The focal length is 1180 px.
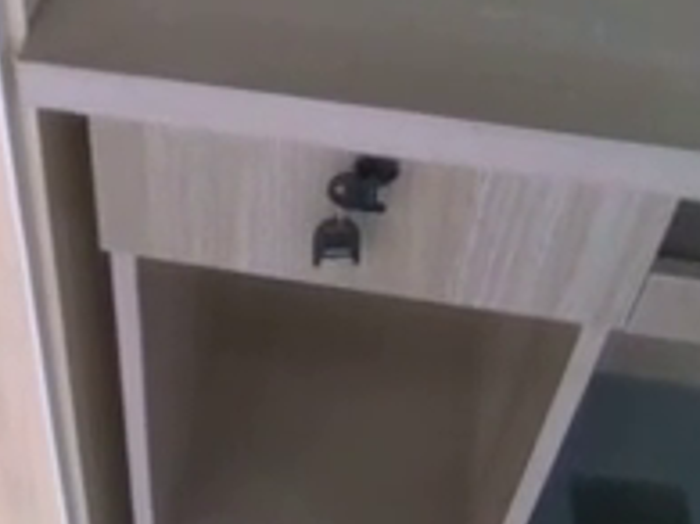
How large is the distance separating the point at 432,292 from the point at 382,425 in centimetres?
42.3

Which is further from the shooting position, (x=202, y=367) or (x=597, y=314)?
(x=202, y=367)

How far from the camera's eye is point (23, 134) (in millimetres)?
539

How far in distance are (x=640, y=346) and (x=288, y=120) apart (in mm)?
733

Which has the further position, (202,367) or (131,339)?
(202,367)

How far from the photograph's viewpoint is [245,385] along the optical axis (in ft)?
3.35

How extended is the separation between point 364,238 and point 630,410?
2.135 ft

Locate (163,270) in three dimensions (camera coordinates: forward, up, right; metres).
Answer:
(0.703, -0.006, -0.115)

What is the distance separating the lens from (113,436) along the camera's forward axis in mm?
806

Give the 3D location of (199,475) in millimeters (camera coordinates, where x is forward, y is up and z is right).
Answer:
(964, -179, -127)

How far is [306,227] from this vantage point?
1.891ft

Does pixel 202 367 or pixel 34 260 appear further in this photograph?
pixel 202 367

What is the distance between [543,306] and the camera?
617 mm

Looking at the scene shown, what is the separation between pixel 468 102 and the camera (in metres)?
0.52

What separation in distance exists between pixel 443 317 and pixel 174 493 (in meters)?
0.31

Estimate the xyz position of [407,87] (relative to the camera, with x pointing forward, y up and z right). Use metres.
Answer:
(0.521, 0.076, 0.024)

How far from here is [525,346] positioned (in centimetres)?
80.4

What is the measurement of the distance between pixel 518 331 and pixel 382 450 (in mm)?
210

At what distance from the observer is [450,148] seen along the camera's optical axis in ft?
1.71

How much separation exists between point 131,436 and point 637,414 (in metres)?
0.57

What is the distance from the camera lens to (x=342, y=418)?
1014mm
